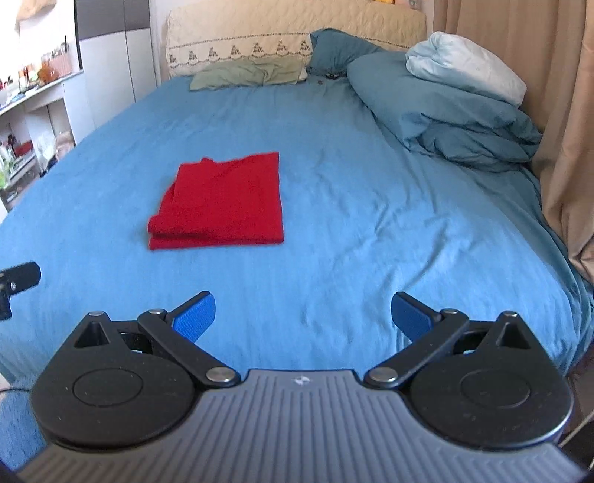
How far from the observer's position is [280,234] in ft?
1.522

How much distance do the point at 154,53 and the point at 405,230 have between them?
7.048 feet

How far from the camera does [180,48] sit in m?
1.421

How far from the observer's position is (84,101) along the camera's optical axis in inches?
37.05

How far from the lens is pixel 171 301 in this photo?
366mm

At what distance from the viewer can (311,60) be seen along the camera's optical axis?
1.460m

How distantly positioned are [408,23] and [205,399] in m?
2.076

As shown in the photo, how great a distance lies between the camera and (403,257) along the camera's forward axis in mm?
452

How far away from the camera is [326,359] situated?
31.6 cm

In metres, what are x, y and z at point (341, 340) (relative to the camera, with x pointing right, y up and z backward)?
(0.051, -0.126, -0.336)

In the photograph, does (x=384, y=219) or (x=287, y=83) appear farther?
(x=287, y=83)

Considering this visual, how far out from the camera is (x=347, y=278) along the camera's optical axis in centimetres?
41.6

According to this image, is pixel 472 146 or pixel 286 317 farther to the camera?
pixel 472 146

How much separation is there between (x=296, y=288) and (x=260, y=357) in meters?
0.119

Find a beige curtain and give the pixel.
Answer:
(564, 130)

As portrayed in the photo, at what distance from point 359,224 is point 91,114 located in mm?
1474

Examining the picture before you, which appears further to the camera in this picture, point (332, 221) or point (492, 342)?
point (332, 221)

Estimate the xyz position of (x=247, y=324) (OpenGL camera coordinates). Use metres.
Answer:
(-0.072, -0.109, -0.346)
